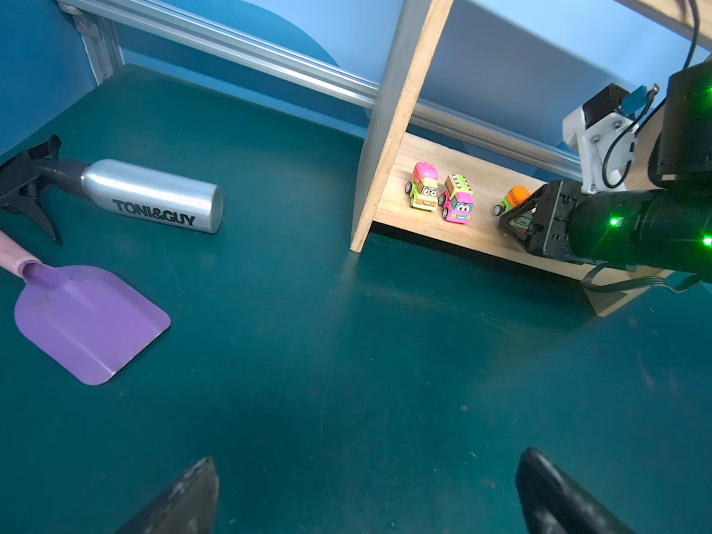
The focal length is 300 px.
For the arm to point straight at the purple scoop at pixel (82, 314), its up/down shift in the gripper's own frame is 0.023m down.
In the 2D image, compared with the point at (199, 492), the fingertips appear higher.
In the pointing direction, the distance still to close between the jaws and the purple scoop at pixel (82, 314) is 0.132m.
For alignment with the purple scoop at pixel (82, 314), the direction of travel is left.
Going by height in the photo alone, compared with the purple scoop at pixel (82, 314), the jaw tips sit lower.
